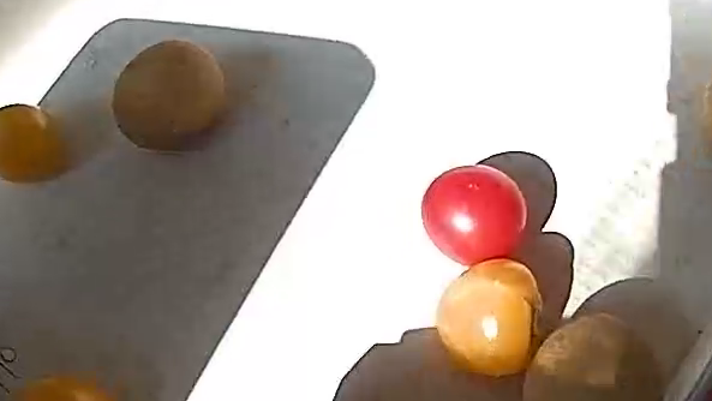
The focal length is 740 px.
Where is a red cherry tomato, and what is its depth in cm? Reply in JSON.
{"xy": [468, 210], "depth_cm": 14.1}
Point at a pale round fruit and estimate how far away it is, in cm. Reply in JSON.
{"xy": [168, 96], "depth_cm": 16.4}
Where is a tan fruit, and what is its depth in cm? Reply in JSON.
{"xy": [596, 383], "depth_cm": 12.1}
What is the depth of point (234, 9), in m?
0.197
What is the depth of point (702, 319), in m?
0.141
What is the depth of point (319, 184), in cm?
16.9
